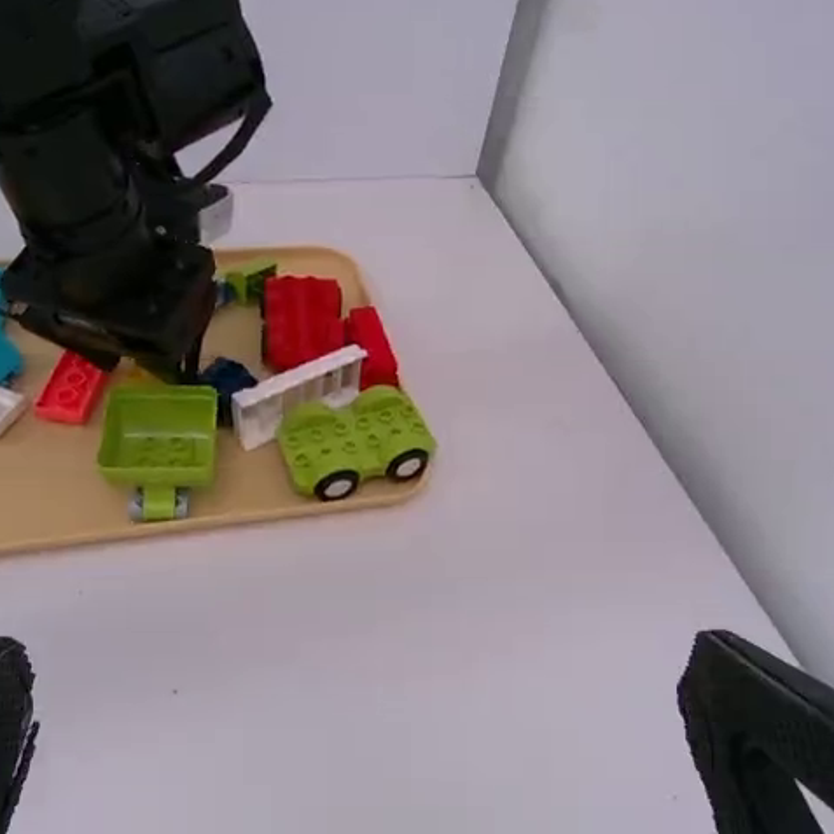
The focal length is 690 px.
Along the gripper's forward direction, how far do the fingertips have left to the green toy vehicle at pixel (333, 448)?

0.309m.

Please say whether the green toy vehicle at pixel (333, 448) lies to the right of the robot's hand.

No.

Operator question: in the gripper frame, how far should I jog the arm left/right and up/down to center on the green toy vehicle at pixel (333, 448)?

Left by 0.017m, down by 0.129m.

